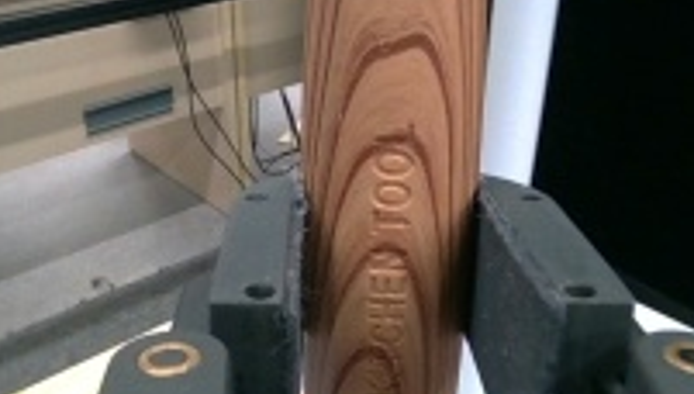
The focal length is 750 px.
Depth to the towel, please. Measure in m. I'd need a view that shows the towel, and this one doesn't.
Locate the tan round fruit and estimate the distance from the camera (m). This image doesn't seem to have a tan round fruit in it.
